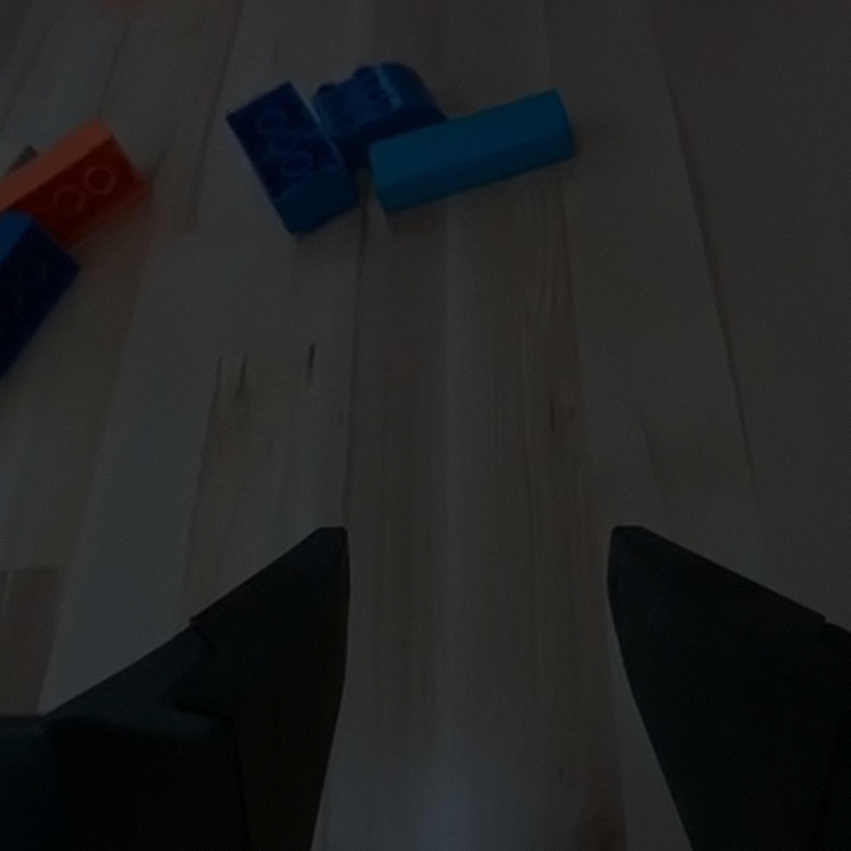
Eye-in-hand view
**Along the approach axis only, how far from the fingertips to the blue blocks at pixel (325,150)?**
22.8 cm

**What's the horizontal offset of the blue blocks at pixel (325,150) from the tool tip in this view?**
4.3 cm to the left

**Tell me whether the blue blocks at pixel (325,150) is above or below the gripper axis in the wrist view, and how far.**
5.8 cm up

